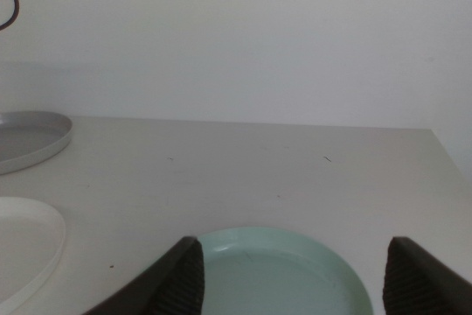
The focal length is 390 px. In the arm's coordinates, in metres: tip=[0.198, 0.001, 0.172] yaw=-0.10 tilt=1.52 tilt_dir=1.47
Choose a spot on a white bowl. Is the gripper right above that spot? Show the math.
White bowl: pixel (22, 241)
Going straight down, the gripper lands: below the image
Offset right in the image: about -0.253 m
Offset up in the image: about 0.219 m
Image right, in the arm's axes = (cos(yaw), sin(yaw)) = (cos(-0.10), sin(-0.10)) = (0.995, -0.100)
Image up, in the arm's axes = (-sin(yaw), cos(yaw)) = (0.100, 0.995)
Move = offset right * image right + offset up * image up = -0.253 * (0.995, -0.100) + 0.219 * (0.100, 0.995) = (-0.230, 0.243) m
Target = tip + move = (0.198, 0.001) + (-0.230, 0.243) = (-0.032, 0.244) m
Distance to move = sqrt((-0.230)^2 + 0.243^2) = 0.335 m
Lined up (within 0.02 m)? 0.335 >= 0.02, so no
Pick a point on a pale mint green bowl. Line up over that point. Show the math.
Pale mint green bowl: pixel (276, 271)
Going straight down, the gripper lands: below the image
Offset right in the image: about -0.010 m
Offset up in the image: about 0.180 m
Image right, in the arm's axes = (cos(yaw), sin(yaw)) = (cos(-0.10), sin(-0.10)) = (0.995, -0.100)
Image up, in the arm's axes = (-sin(yaw), cos(yaw)) = (0.100, 0.995)
Move = offset right * image right + offset up * image up = -0.010 * (0.995, -0.100) + 0.180 * (0.100, 0.995) = (0.008, 0.180) m
Target = tip + move = (0.198, 0.001) + (0.008, 0.180) = (0.206, 0.181) m
Distance to move = sqrt(0.008^2 + 0.180^2) = 0.180 m
Lined up before the move (within 0.02 m)? 0.180 >= 0.02, so no
